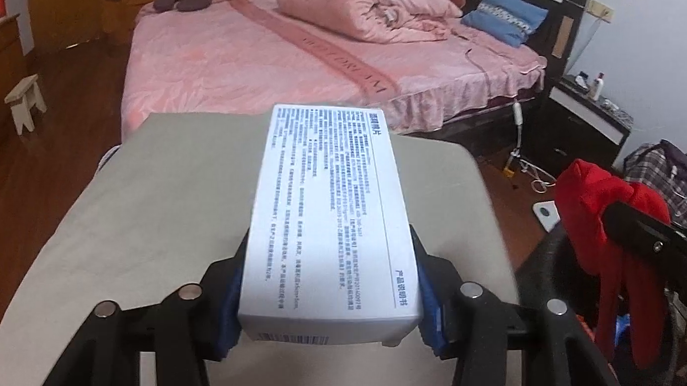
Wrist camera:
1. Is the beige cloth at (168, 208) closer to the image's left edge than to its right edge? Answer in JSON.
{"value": "yes"}
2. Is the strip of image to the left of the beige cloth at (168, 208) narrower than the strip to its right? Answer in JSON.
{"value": "yes"}
